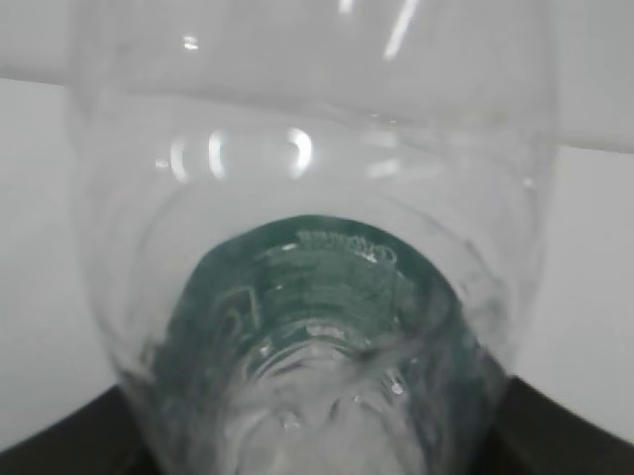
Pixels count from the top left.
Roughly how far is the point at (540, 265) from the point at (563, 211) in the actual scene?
~2.8 inches

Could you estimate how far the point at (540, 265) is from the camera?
~12.3 inches

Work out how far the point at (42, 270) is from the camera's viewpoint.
~11.8 inches

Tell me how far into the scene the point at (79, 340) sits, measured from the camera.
~10.2 inches

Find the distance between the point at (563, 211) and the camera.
~14.3 inches

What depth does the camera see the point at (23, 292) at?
~11.2 inches

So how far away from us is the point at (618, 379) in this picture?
~9.7 inches

